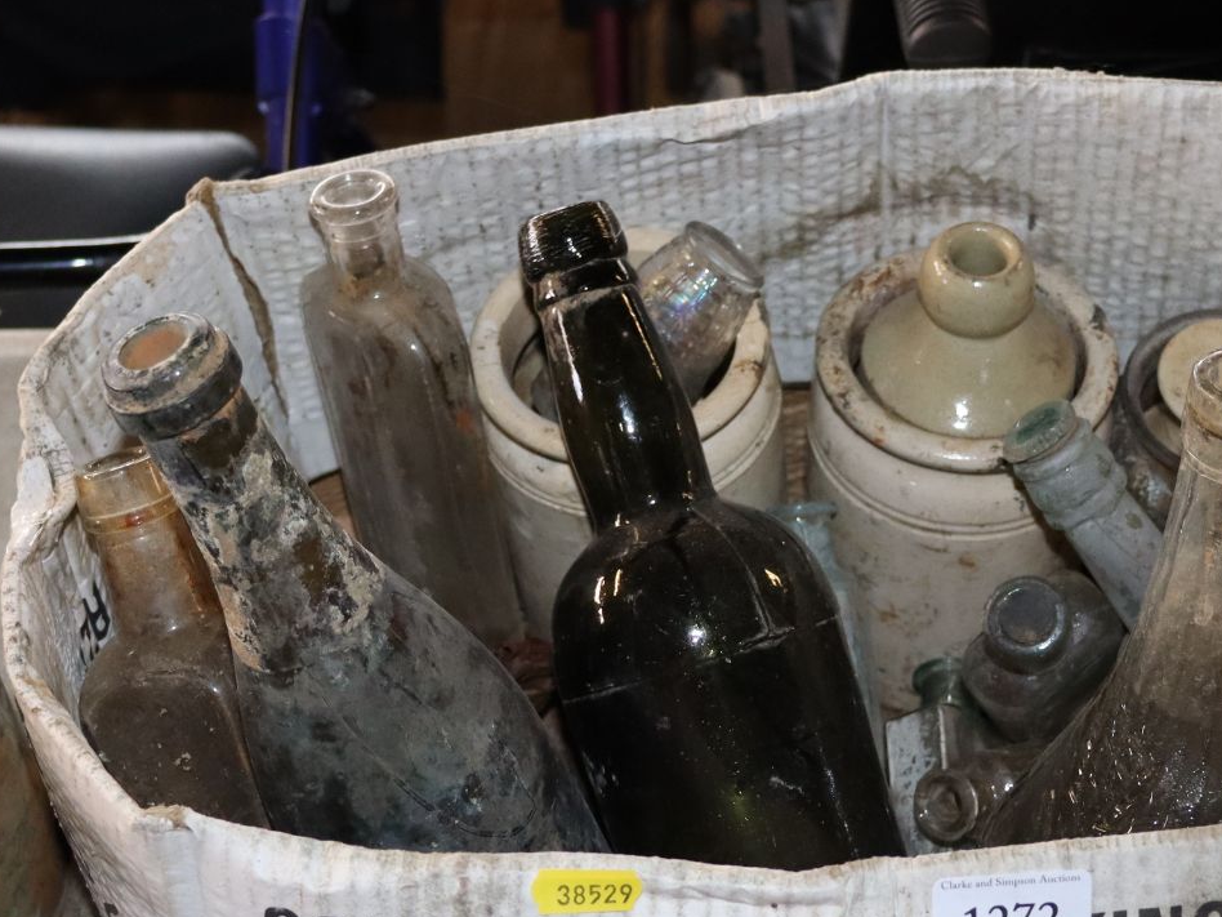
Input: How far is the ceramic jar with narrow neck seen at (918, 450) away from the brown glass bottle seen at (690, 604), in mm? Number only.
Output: 105
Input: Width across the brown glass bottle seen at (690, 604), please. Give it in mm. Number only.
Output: 78
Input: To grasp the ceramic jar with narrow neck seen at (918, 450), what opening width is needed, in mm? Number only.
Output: 91
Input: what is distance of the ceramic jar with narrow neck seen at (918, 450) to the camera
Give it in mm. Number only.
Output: 823
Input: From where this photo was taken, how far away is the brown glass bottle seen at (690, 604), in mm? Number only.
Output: 759
